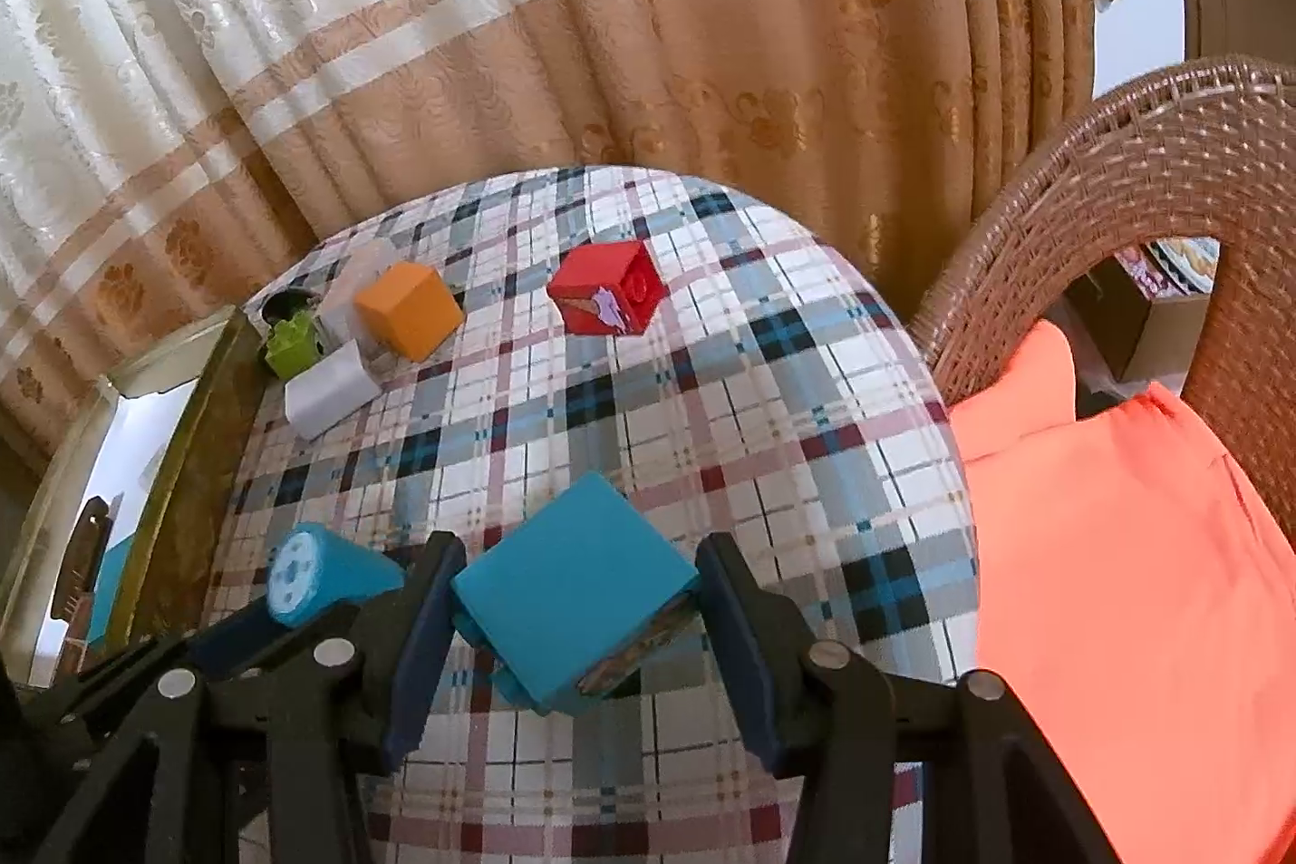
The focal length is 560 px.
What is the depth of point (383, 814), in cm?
13.4
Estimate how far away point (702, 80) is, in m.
0.481
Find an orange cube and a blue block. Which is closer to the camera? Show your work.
Orange cube: at (407, 305), depth ≈ 27.6 cm
Blue block: at (583, 588), depth ≈ 9.5 cm
Compare the depths: 9.5 < 27.6
Answer: blue block
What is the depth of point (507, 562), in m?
0.100
